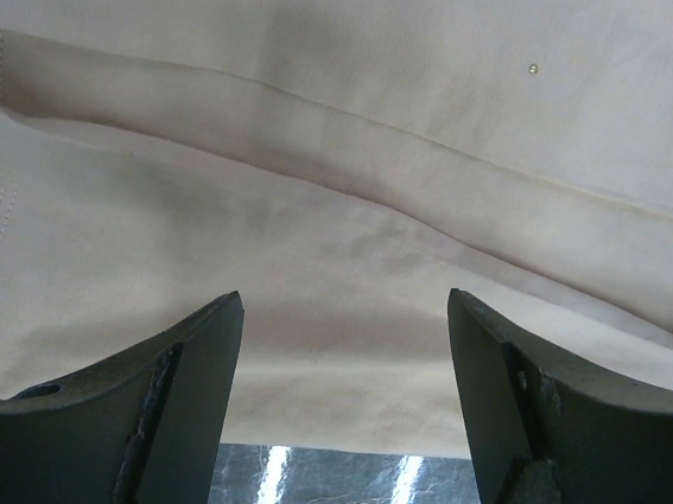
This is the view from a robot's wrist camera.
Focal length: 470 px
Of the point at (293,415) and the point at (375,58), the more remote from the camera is the point at (293,415).
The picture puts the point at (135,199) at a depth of 6.4 inches.
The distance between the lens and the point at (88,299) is 6.7 inches.
